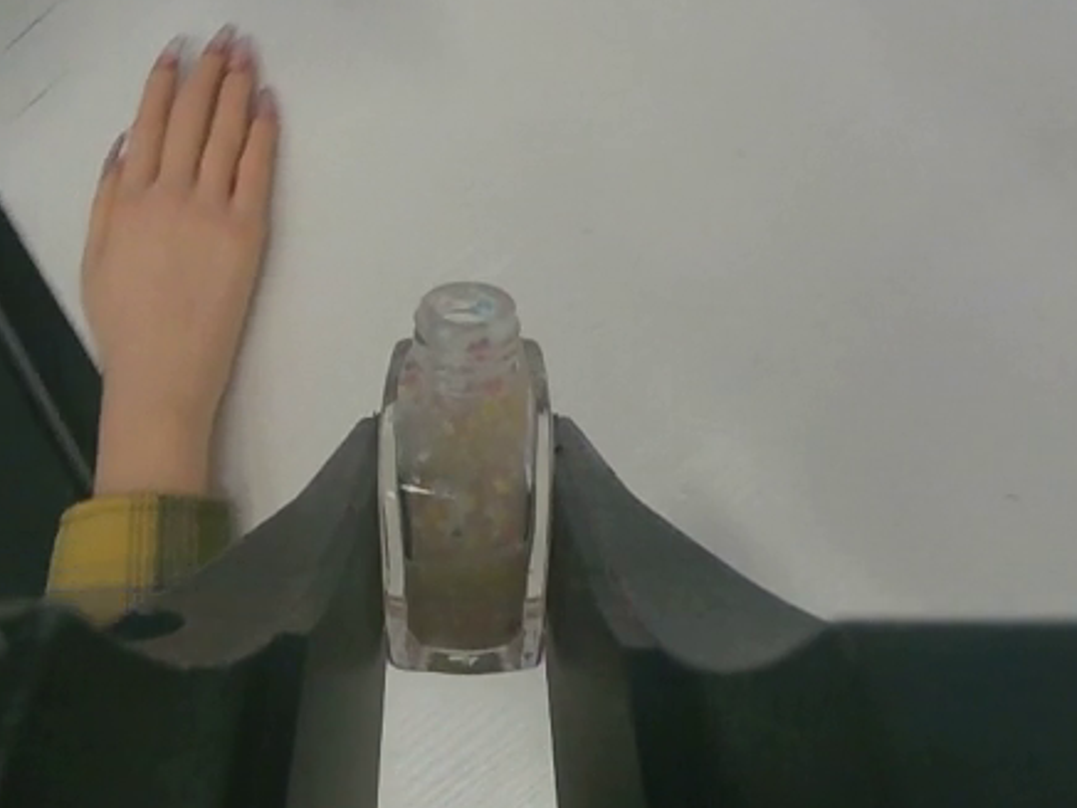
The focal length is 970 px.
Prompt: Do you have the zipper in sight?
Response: No.

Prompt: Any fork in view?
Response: No.

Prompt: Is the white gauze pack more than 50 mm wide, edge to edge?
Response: I don't see the white gauze pack anywhere in the frame.

